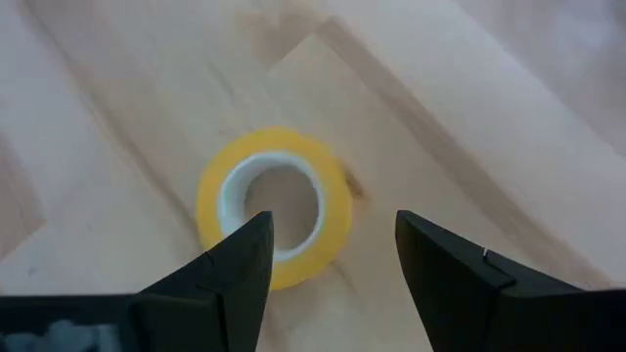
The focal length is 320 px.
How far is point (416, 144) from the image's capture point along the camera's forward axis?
0.146 metres

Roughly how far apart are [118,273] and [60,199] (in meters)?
0.054

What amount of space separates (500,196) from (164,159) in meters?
0.162

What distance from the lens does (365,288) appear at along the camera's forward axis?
14.2cm

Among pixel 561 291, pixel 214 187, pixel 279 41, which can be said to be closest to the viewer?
pixel 561 291

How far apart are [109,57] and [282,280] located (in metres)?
0.156

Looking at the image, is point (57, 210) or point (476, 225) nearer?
point (476, 225)

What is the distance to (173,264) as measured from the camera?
15.6cm

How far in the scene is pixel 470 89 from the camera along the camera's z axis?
0.146 m

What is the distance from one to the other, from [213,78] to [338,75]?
6.5cm

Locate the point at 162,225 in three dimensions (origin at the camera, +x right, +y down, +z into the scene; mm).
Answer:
(-76, 24, 159)

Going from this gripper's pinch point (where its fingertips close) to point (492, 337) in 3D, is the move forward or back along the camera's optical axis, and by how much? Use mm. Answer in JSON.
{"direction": "back", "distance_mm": 47}

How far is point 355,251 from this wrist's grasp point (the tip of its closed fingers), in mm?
39

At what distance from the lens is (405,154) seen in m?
0.146

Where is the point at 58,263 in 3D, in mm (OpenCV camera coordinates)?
(-135, 46, 166)

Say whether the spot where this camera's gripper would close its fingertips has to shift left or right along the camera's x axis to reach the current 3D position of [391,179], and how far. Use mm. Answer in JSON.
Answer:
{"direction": "right", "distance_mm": 26}

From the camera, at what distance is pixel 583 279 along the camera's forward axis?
13.0cm

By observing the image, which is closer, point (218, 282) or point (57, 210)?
point (218, 282)

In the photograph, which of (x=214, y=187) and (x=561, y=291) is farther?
(x=214, y=187)

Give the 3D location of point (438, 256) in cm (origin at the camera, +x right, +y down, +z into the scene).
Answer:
(3.2, 2.0, 8.0)

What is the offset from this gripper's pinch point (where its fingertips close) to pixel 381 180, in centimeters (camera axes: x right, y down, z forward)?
(2.1, -1.7, 3.7)

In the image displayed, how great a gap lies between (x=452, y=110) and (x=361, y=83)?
4.4cm

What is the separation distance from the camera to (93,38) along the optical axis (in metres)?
0.178

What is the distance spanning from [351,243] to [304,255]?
0.029 metres

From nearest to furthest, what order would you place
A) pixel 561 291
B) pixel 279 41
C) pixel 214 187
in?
pixel 561 291, pixel 214 187, pixel 279 41

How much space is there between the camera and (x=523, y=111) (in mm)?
141

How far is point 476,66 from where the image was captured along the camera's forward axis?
5.75 inches
